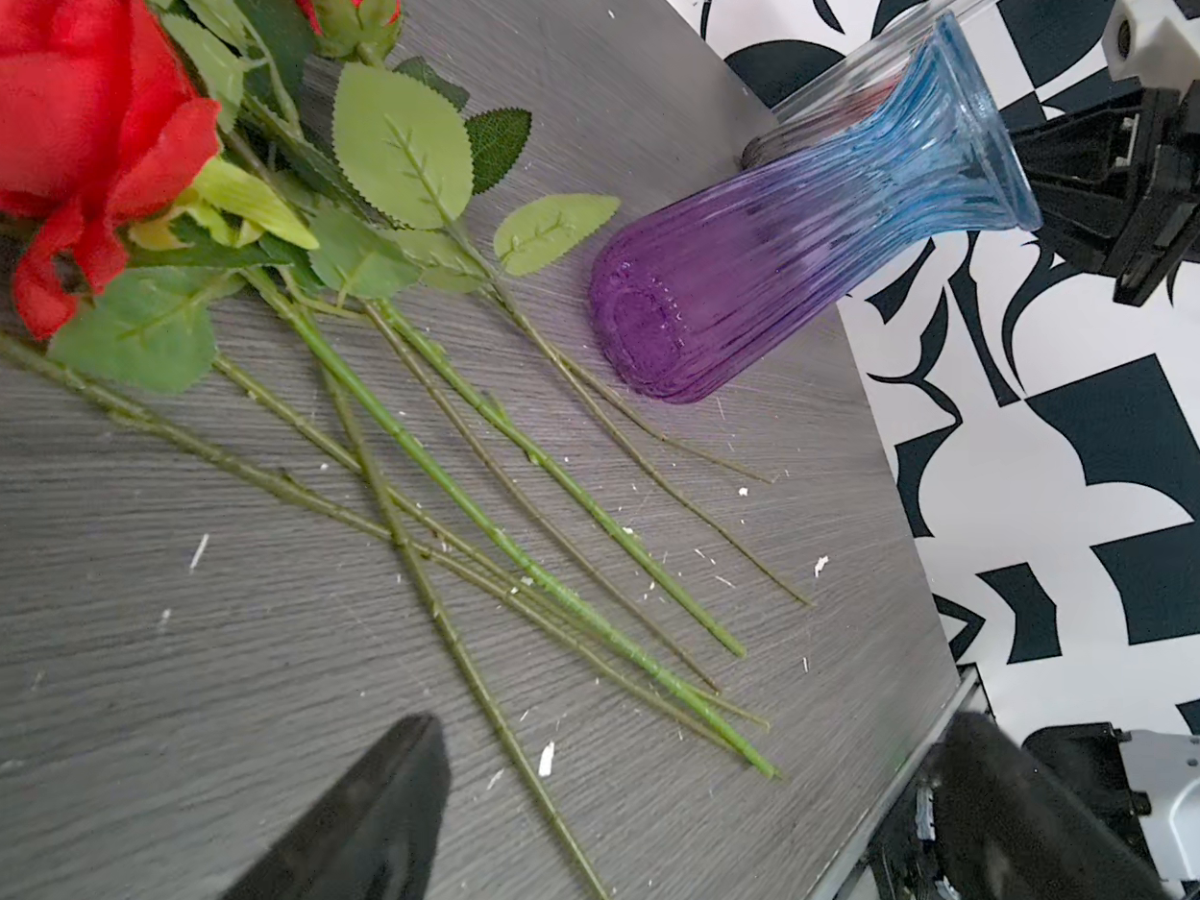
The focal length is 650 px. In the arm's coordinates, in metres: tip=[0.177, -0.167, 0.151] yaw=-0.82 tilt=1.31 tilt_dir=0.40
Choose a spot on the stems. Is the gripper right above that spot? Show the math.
Stems: at (571, 489)
Where the gripper would land: (221, 840)
Error right in the picture ≈ 0.099 m
Error up in the picture ≈ 0.138 m
Picture right, in the arm's axes = (cos(yaw), sin(yaw)) = (cos(-0.82), sin(-0.82)) = (0.682, -0.731)
Picture up, in the arm's axes = (-sin(yaw), cos(yaw)) = (0.731, 0.682)
Move = error right · picture right + error up · picture up = 0.099 · (0.682, -0.731) + 0.138 · (0.731, 0.682) = (0.168, 0.022) m
Goal = tip + move = (0.177, -0.167) + (0.168, 0.022) = (0.345, -0.145) m
Distance to move = √(0.168² + 0.022²) = 0.169 m
Lined up (within 0.02 m)? 0.169 ≥ 0.02, so no
